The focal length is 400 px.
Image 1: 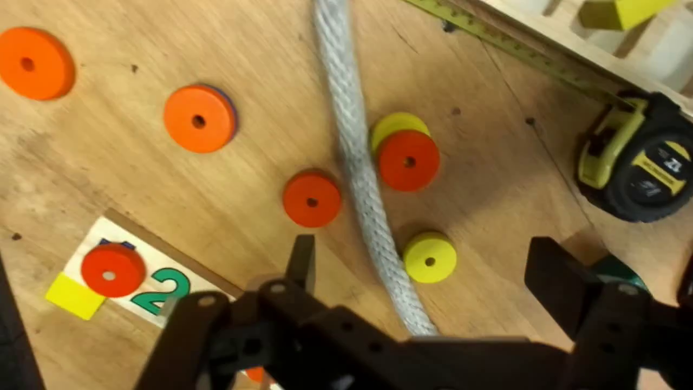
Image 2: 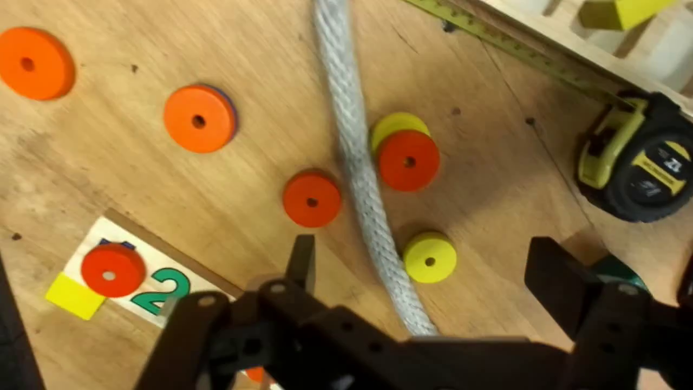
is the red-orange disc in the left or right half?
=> Left.
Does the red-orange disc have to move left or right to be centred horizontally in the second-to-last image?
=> Right.
